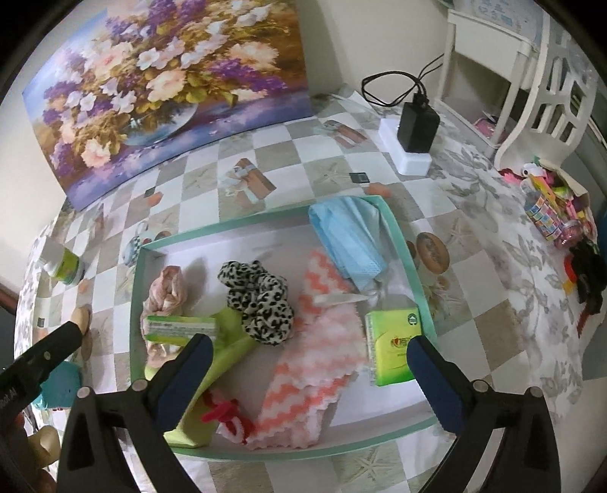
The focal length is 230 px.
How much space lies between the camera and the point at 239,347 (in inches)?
7.65

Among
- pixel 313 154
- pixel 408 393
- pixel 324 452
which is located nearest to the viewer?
pixel 324 452

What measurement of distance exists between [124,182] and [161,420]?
0.508 m

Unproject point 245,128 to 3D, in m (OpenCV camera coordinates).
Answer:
(-0.115, -0.256, 0.364)

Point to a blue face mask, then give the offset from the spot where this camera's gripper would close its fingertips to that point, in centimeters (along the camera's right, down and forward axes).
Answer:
(349, 239), offset (3.6, -6.1, 7.0)

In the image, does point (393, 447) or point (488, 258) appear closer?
point (393, 447)

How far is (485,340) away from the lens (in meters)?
0.190

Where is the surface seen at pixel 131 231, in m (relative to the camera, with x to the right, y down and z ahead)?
(-0.282, -0.058, 0.292)

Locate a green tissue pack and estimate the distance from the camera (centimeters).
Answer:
(391, 349), 17.2 centimeters

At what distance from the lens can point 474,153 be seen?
319 millimetres

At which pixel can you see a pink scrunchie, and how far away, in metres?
[167, 292], 0.210 metres

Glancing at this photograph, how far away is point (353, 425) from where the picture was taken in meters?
0.170

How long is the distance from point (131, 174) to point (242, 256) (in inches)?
14.09

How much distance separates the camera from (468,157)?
31.5 cm

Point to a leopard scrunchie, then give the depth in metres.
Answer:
[258, 300], 0.175 metres

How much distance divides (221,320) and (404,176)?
0.981 ft

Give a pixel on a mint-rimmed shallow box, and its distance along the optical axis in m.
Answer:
(402, 243), 0.214 m

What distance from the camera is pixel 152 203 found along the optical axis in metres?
0.309

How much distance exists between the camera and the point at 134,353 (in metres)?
0.187

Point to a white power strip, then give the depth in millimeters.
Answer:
(414, 165), 278 millimeters

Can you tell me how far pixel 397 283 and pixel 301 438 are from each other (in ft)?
0.568

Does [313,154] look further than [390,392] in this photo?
Yes

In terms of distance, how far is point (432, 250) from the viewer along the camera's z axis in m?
0.240
